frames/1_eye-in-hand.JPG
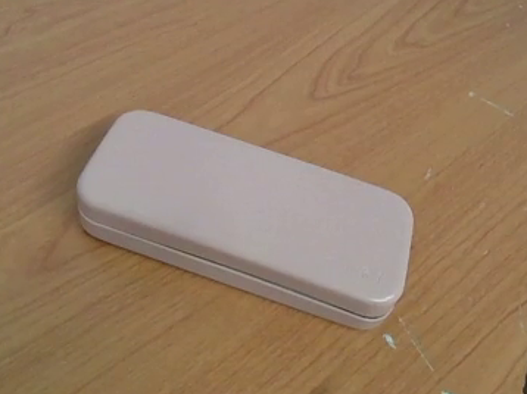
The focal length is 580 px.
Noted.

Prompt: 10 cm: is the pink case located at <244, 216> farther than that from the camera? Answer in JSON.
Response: {"answer": true}

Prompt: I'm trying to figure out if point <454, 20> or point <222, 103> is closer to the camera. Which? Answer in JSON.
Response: {"answer": "point <222, 103>"}

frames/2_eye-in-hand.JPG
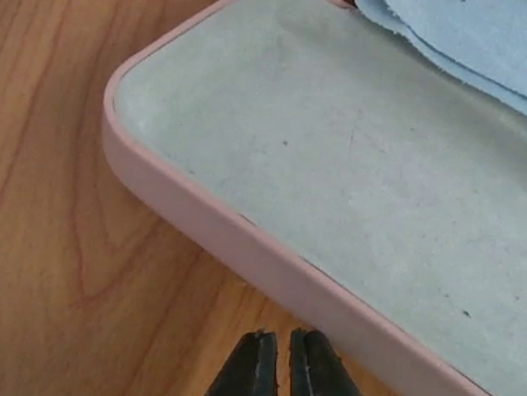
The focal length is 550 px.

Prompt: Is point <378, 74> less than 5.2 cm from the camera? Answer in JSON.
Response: {"answer": false}

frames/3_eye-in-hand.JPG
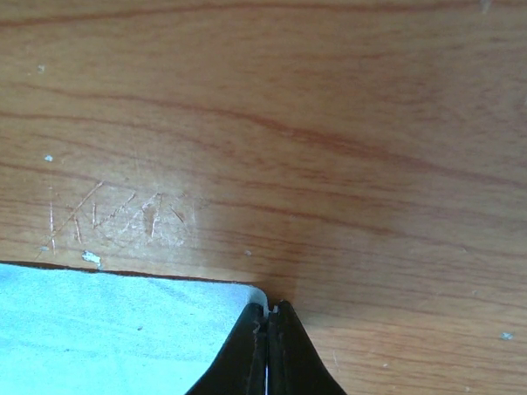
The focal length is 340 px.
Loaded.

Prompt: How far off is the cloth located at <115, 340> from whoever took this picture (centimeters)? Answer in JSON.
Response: {"answer_cm": 10.8}

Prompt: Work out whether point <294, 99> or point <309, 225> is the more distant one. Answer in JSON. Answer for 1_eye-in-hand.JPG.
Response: {"answer": "point <294, 99>"}

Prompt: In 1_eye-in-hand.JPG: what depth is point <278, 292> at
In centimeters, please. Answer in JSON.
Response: {"answer_cm": 27.9}

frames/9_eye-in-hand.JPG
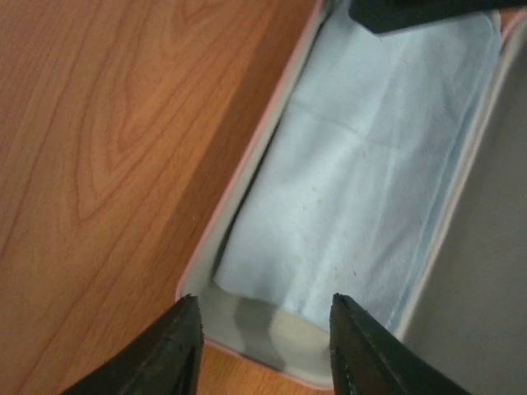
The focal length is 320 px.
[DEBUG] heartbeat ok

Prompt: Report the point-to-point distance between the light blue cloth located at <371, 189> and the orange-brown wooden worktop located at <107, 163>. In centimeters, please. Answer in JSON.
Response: {"answer_cm": 10.9}

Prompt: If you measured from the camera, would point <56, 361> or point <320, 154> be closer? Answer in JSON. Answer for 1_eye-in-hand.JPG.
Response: {"answer": "point <56, 361>"}

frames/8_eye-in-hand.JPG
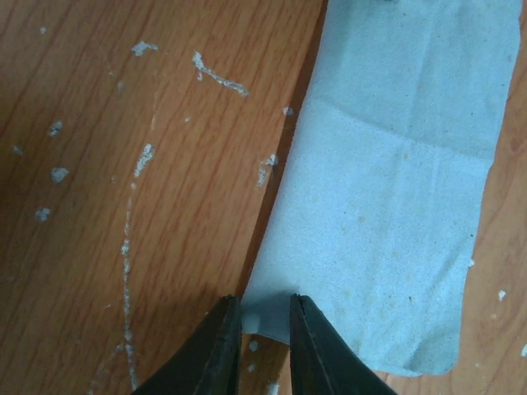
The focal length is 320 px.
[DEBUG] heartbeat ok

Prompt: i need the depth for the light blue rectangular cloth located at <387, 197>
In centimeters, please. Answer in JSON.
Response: {"answer_cm": 10.4}

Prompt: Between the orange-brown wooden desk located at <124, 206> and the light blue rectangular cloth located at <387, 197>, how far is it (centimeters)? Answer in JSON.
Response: {"answer_cm": 8.2}

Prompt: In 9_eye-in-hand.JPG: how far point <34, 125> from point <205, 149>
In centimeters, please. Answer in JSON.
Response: {"answer_cm": 7.7}

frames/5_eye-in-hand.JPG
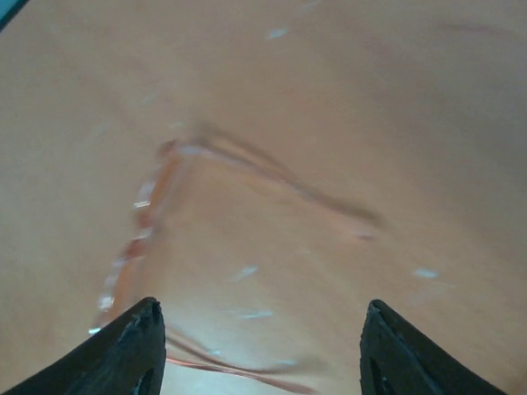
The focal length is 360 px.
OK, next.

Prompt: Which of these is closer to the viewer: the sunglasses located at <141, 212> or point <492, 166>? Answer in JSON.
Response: {"answer": "point <492, 166>"}

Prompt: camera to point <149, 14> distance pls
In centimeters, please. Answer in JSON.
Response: {"answer_cm": 30.6}

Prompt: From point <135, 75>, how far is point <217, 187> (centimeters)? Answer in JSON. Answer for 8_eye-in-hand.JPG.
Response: {"answer_cm": 4.3}

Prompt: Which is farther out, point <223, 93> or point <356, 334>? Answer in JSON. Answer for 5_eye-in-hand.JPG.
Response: {"answer": "point <223, 93>"}

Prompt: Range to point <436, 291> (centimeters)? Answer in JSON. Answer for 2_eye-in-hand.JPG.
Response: {"answer_cm": 10.6}

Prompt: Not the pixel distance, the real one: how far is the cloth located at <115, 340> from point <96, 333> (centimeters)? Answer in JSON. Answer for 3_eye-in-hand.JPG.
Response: {"answer_cm": 0.6}

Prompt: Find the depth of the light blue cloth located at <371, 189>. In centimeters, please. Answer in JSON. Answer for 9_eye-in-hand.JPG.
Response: {"answer_cm": 12.1}

